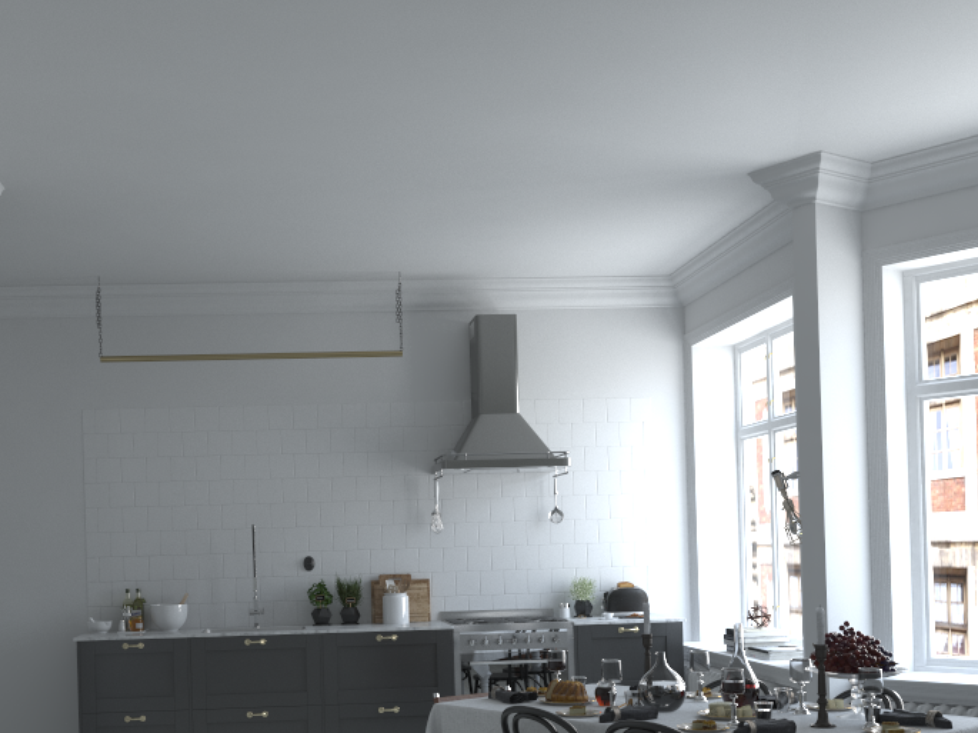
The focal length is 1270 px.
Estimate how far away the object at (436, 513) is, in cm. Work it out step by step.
Edge pixels: (437, 475), (436, 533)
Physical size ≈ 39.3 cm
Size in the image = √((437 − 436)² + (533 − 475)²) = 58 px
Depth = focal length × physical size ÷ size in the image = 1270 × 39.3 ÷ 58 = 860.5 cm
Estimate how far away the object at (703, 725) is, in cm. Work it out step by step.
Edge pixels: (676, 724), (727, 724)
Physical size ≈ 18.6 cm
Size in the image = 727 − 676 = 51 px
Depth = focal length × physical size ÷ size in the image = 1270 × 18.6 ÷ 51 = 463.2 cm
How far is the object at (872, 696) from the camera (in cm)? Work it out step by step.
Edge pixels: (869, 667), (873, 732)
Physical size ≈ 23.6 cm
Size in the image = √((873 − 869)² + (732 − 667)²) = 65 px
Depth = focal length × physical size ÷ size in the image = 1270 × 23.6 ÷ 65 = 461.1 cm
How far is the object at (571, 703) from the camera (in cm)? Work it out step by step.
Edge pixels: (538, 701), (597, 705)
Physical size ≈ 25.4 cm
Size in the image = √((597 − 538)² + (705 − 701)²) = 59 px
Depth = focal length × physical size ÷ size in the image = 1270 × 25.4 ÷ 59 = 546.7 cm
